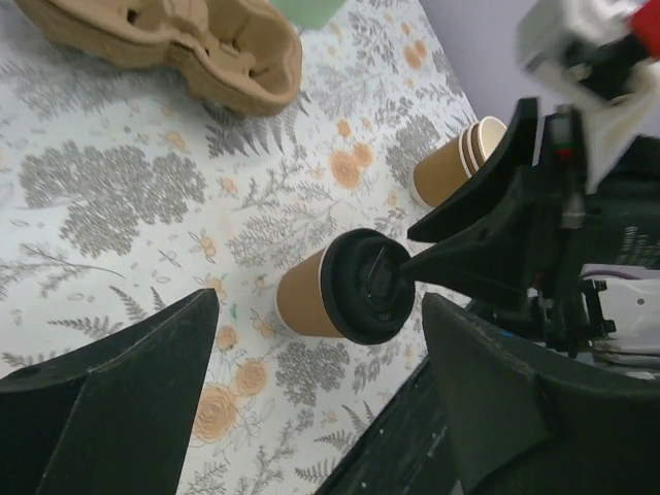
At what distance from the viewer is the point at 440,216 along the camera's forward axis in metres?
0.275

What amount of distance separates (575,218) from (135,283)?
0.280 meters

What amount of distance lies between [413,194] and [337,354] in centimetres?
24.4

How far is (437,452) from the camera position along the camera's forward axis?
44.4 centimetres

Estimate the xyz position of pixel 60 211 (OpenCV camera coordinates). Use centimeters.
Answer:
(-18.2, -2.7, 27.9)

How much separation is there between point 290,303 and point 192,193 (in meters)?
0.125

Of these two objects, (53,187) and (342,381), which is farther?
(342,381)

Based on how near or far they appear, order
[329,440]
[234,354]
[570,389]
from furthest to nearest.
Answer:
[329,440], [234,354], [570,389]

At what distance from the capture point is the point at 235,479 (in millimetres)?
306

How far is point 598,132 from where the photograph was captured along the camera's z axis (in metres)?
0.163

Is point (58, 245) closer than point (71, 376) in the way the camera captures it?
No

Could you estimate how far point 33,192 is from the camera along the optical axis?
272 millimetres

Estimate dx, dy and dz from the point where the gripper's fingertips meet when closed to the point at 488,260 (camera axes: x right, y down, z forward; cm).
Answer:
(9.5, -1.3, 7.9)

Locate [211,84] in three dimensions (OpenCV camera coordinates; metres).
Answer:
(-0.086, -0.131, 0.316)

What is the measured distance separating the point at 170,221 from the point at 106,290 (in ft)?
0.238

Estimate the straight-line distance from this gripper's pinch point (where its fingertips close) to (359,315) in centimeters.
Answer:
14.0

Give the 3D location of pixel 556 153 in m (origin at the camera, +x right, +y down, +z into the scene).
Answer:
(0.108, -0.045, 0.184)

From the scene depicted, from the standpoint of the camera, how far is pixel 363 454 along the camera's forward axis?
38.7 cm

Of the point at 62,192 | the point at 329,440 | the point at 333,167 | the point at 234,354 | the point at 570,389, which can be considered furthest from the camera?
the point at 333,167

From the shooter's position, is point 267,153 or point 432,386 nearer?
point 267,153

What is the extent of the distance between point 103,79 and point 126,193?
0.316 feet

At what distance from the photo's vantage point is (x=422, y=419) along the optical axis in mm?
445

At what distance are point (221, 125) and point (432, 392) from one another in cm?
36.9

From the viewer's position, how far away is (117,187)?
12.06 inches

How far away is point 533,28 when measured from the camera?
0.159 meters

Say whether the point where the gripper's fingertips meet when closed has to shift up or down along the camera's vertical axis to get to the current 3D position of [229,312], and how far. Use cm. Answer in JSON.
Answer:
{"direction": "down", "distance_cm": 3.3}

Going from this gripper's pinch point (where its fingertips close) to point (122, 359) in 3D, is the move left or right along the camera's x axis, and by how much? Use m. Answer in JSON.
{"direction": "left", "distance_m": 0.040}
